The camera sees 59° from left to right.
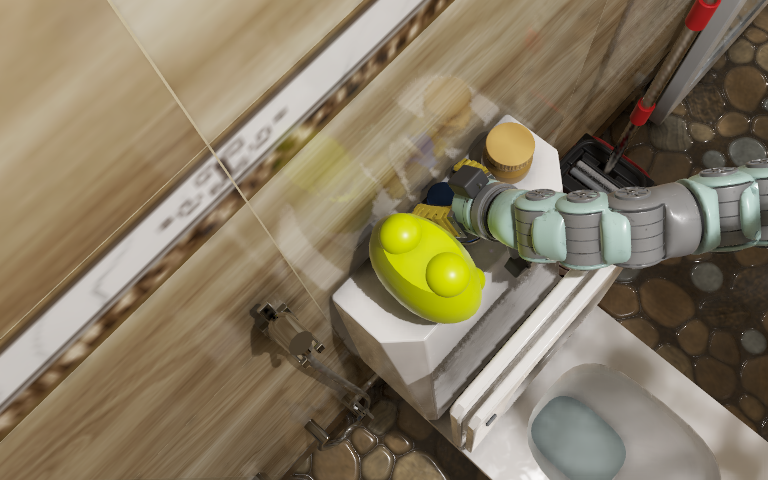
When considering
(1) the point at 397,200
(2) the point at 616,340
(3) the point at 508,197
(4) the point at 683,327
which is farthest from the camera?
(4) the point at 683,327

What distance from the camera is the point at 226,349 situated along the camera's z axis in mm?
719

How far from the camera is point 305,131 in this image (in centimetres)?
53.4

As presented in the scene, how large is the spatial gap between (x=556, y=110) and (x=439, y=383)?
52.6 centimetres

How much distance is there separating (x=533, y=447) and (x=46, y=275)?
3.759 feet

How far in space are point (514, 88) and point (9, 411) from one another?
2.279 ft

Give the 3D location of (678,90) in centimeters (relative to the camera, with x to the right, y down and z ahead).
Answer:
(72.5, -36.8, 166.7)

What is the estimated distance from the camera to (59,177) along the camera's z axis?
0.357 m

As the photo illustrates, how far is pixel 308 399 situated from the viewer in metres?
1.202

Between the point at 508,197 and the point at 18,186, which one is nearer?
the point at 18,186

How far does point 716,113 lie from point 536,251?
4.614ft

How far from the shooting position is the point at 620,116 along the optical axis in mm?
1861

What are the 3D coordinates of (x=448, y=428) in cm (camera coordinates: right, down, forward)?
(11.6, 33.8, 121.6)

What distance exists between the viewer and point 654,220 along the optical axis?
0.654 metres

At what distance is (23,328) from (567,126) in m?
1.174

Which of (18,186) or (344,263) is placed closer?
(18,186)

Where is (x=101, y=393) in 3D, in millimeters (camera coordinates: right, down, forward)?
(-234, 127, 561)

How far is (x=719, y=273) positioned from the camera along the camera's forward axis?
170.2 cm

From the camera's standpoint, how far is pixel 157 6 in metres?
0.332

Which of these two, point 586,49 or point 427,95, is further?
point 586,49

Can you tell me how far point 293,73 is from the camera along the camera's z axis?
0.465 meters

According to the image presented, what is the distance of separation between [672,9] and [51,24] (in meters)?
1.420

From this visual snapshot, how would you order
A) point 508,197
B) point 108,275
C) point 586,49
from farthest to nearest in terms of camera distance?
1. point 586,49
2. point 508,197
3. point 108,275
